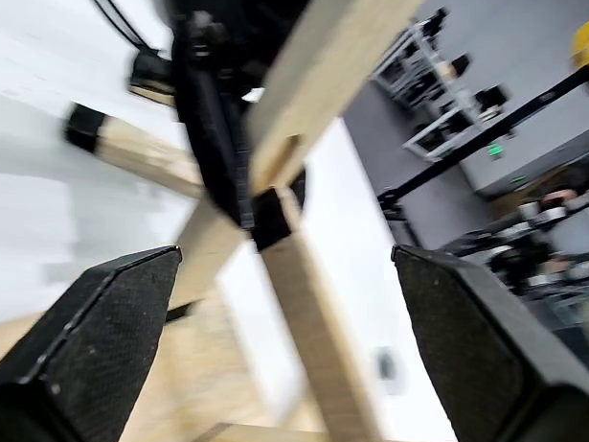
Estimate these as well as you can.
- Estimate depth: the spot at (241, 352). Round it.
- Approx. 0.21 m.
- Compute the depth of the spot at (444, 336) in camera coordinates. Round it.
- Approx. 0.07 m.
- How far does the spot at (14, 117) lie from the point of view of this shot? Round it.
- Approx. 0.21 m.
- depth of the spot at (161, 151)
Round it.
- Approx. 0.26 m.
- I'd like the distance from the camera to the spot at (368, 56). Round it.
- Approx. 0.11 m.
